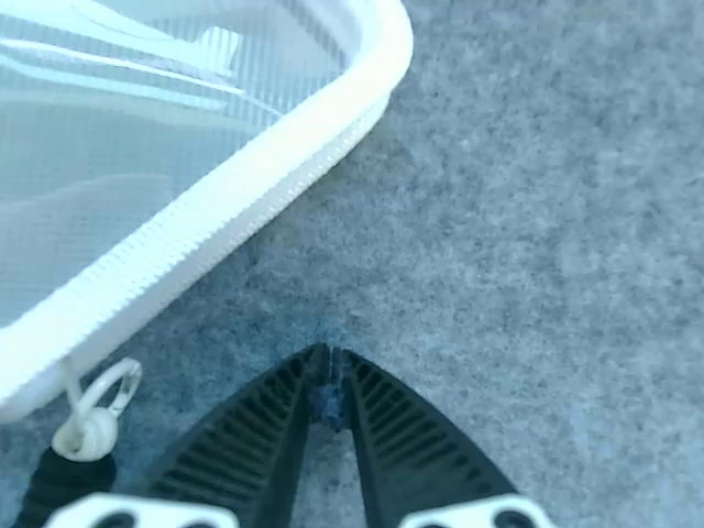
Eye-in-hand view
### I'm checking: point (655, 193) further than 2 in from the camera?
yes

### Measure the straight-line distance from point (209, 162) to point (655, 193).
114 mm

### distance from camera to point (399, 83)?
129 mm

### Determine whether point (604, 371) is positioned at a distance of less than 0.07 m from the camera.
no

